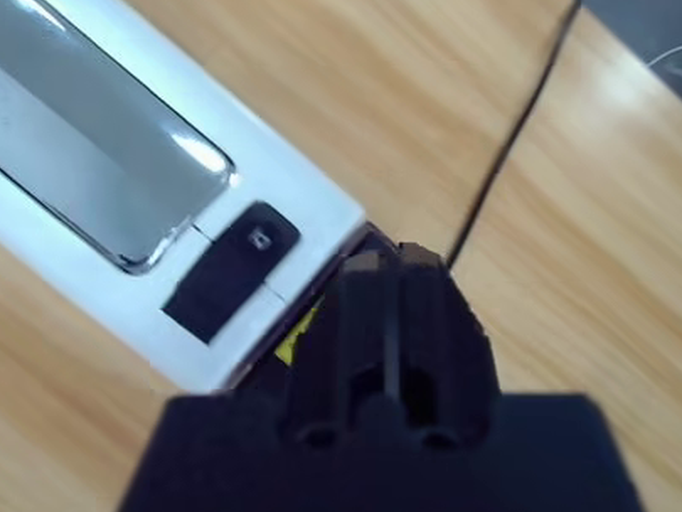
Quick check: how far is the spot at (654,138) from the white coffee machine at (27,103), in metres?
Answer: 0.460 m
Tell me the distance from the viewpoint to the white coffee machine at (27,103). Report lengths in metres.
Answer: 0.167 m
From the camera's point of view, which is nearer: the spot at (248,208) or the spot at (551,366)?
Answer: the spot at (248,208)
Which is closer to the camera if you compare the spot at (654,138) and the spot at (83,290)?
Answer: the spot at (83,290)
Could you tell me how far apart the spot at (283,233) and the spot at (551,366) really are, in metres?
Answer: 0.315 m
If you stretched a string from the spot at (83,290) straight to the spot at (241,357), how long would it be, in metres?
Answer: 0.056 m
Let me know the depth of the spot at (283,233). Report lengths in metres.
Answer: 0.169 m
